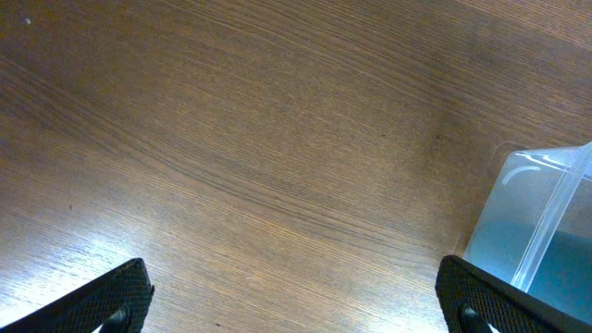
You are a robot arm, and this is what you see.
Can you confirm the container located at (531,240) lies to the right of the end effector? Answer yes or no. Yes.
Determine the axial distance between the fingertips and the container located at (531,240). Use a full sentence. Depth-wise, along the approach, the container located at (531,240) lies in front of the fingers by 9.8cm.
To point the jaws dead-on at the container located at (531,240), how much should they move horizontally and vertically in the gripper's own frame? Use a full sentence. To center the container located at (531,240) on the tool axis, the gripper moves 16.9cm to the right and 6.9cm down.
